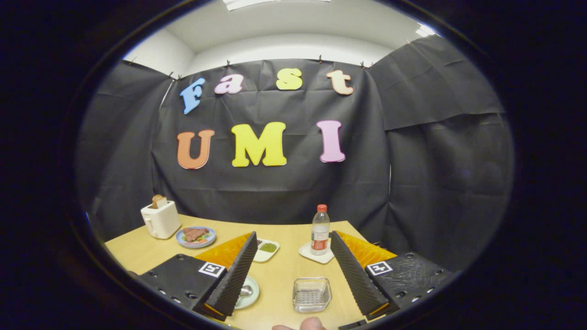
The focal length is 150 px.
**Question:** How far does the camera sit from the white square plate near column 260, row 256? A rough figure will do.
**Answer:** Close to 421 mm.

